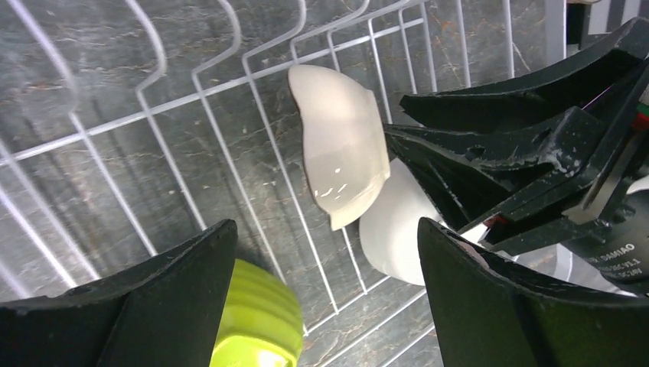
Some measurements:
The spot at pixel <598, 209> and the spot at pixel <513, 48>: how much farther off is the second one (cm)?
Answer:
about 23.2 centimetres
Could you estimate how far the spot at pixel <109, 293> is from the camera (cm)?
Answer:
about 7.1 centimetres
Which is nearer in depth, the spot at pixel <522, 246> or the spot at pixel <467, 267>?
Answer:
the spot at pixel <467, 267>
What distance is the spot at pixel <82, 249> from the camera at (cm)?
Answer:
about 19.3 centimetres
